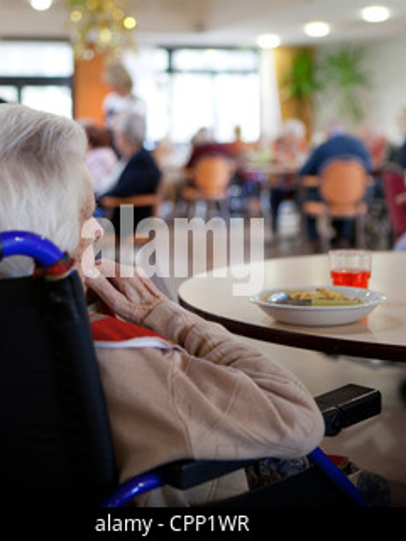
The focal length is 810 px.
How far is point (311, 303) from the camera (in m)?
1.461
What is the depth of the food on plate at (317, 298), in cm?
156.9
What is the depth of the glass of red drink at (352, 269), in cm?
178.5
